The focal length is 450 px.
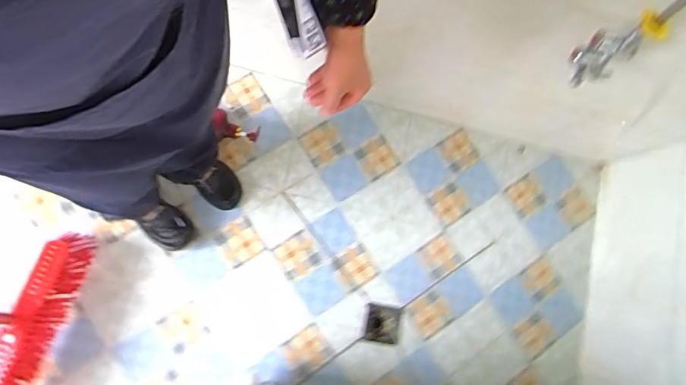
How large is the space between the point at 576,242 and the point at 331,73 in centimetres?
106.3

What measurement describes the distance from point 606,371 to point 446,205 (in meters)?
0.579

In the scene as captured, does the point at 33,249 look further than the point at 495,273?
No

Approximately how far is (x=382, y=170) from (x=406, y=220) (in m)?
0.154

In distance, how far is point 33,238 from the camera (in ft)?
3.378

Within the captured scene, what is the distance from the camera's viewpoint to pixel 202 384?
1049mm

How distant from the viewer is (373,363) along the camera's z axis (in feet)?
3.693

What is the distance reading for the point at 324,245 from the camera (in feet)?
3.794

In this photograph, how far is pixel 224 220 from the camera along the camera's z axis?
1.116m

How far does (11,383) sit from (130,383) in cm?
23.1

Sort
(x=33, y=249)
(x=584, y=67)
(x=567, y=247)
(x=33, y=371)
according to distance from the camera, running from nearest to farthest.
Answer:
(x=584, y=67), (x=33, y=371), (x=33, y=249), (x=567, y=247)

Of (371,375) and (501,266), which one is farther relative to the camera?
(501,266)

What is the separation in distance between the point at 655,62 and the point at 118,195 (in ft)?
3.315

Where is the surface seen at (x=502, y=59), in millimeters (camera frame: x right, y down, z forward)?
(318, -265, 896)

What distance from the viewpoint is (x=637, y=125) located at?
99.9 cm

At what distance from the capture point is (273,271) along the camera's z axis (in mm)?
1125

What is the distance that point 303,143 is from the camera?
1.209m

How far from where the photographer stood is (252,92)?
3.895 ft

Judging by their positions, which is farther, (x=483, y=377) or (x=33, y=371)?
(x=483, y=377)

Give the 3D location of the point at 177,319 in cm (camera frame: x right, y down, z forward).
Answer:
(-39.3, 30.1, 106.7)

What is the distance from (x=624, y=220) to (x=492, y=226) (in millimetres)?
339

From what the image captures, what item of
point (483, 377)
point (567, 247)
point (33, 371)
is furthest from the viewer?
point (567, 247)

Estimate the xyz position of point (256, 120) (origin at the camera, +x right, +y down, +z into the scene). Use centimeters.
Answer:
(-22.8, -19.0, 118.3)
